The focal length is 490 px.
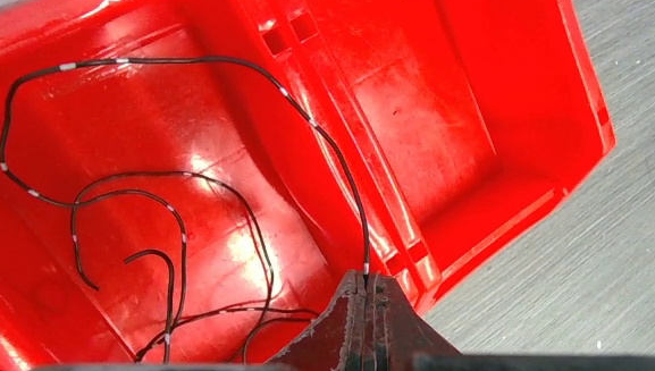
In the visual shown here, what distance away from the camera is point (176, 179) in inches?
8.95

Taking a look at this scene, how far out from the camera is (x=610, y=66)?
1.032ft

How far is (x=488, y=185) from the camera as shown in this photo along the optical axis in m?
0.28

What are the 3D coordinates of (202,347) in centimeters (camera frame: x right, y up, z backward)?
(-5.9, -7.8, -23.7)

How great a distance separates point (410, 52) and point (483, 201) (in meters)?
0.09

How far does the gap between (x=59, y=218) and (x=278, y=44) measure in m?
0.12

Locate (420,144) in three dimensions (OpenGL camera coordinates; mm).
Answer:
(51, 22, -268)

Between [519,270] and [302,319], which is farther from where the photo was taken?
[519,270]

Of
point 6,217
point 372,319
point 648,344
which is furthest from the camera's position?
point 648,344

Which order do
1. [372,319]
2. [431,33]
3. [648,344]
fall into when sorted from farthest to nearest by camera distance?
[648,344] > [431,33] > [372,319]

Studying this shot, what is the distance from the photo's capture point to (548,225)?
0.31m

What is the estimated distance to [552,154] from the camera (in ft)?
0.81

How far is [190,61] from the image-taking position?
22.1 cm

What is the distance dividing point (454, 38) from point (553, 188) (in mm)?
97

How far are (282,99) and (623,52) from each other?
268 millimetres

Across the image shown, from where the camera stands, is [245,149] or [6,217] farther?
[245,149]

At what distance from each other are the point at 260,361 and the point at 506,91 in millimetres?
187

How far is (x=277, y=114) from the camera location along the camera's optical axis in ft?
0.60

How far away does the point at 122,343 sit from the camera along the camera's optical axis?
0.735ft

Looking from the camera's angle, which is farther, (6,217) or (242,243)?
(242,243)

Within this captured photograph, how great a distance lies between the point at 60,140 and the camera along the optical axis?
210mm

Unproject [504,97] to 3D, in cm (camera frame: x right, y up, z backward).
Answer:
(9.4, 4.7, -25.5)

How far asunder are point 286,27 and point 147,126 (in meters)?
0.09
